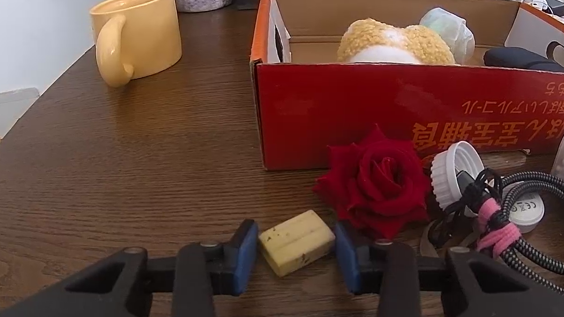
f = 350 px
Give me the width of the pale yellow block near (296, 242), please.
2.3cm

